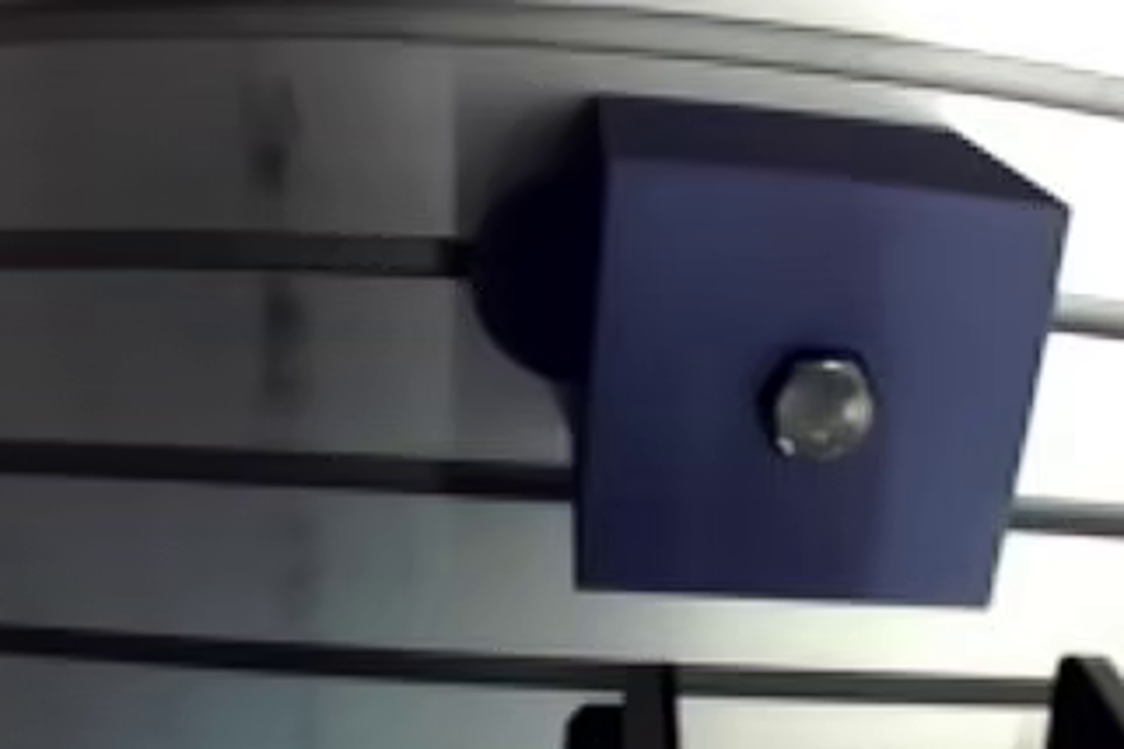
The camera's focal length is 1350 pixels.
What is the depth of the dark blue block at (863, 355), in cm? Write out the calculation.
True size ≈ 7.4 cm
Opposite edges: (585, 342), (1036, 364)
Size in pixels = √((1036 − 585)² + (364 − 342)²) = 452 px
Depth = focal length × true size / size in pixels = 1350 × 7.4 / 452 = 22.1 cm
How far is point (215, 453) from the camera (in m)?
0.30
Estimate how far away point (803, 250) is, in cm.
20.4
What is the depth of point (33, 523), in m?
0.29
